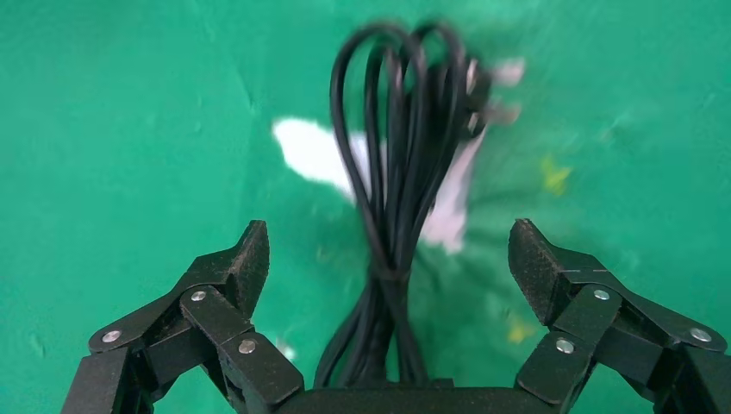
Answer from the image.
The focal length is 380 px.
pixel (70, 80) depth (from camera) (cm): 25.6
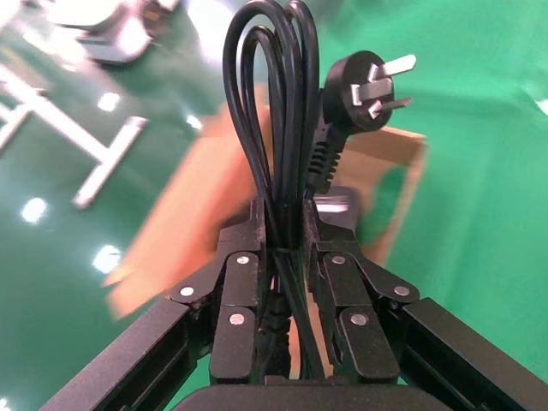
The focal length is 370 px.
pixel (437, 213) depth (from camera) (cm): 36.6
